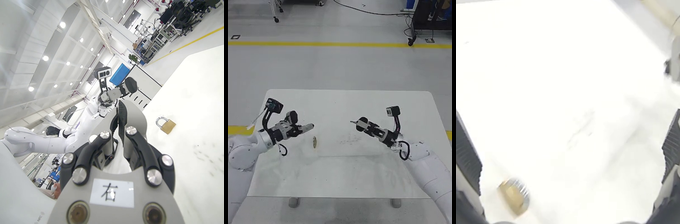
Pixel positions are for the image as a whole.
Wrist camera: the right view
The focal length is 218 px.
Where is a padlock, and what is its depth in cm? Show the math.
Pixel: (513, 194)
Opposite edges: (508, 179), (525, 212)
Apparent size = √((525 - 508)² + (212 - 179)²) = 37 px
Actual size ≈ 4.6 cm
Depth = focal length × actual size / apparent size = 218 × 4.6 / 37 = 27.1 cm
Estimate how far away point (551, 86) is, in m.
0.41
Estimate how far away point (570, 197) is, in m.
0.32
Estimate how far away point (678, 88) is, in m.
0.65
